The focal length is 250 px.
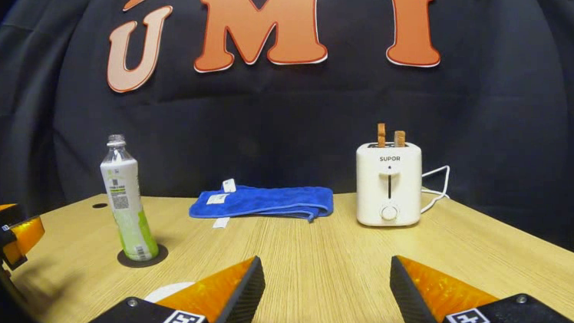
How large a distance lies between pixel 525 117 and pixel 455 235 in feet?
1.80

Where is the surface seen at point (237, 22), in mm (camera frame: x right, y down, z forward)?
(-166, -466, 621)

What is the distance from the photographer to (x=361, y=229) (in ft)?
1.52

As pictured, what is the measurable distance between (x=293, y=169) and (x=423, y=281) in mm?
647

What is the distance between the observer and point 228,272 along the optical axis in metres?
0.13

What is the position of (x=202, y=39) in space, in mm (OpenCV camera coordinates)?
(-283, -426, 655)

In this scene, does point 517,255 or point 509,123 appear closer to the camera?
point 517,255

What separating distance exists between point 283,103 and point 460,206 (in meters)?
0.58

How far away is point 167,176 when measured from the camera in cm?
79.9

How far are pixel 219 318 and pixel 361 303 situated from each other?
222 millimetres

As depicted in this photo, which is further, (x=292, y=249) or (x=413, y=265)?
(x=292, y=249)

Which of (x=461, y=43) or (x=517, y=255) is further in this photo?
(x=461, y=43)

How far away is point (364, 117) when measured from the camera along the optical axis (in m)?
0.67

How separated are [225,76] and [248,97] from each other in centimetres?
10.4

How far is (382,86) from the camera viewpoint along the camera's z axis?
64.1 cm

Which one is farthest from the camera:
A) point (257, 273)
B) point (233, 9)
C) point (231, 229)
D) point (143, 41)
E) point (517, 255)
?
point (143, 41)

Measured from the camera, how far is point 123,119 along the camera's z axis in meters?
0.77

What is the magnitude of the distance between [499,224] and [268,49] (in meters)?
0.77

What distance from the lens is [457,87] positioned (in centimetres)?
60.5

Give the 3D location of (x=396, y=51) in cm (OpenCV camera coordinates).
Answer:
(30.9, -36.8, 60.4)

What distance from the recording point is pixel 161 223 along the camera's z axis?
0.55m

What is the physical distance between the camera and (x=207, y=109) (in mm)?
724

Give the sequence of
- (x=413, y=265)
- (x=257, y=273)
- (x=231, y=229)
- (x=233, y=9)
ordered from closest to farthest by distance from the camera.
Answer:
(x=413, y=265)
(x=257, y=273)
(x=231, y=229)
(x=233, y=9)
